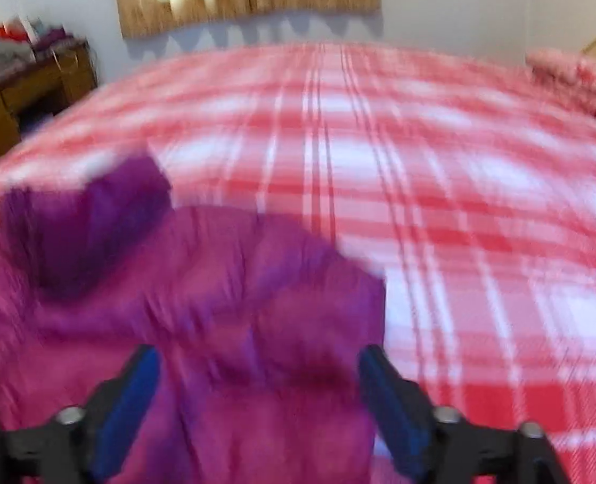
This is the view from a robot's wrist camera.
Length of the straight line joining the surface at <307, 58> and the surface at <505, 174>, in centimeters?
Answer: 57.2
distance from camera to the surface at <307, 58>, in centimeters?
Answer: 67.6
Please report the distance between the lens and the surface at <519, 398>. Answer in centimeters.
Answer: 12.0
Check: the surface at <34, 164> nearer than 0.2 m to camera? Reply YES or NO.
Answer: NO.
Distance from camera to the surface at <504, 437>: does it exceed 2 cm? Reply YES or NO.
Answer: YES.
